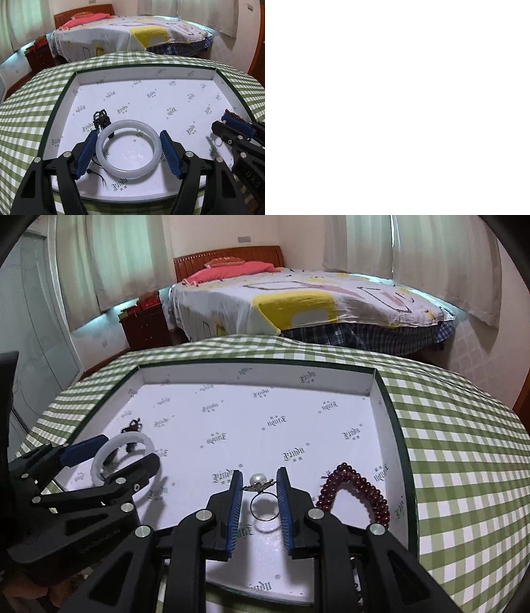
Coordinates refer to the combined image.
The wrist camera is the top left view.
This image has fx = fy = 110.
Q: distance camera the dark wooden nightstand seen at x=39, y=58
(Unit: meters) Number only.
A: 1.198
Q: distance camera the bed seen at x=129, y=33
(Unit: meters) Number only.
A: 0.331
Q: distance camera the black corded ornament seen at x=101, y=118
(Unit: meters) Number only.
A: 0.148
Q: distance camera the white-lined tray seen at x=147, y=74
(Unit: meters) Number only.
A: 0.217
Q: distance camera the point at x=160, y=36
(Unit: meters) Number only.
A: 0.407
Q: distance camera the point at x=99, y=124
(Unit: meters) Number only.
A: 0.147
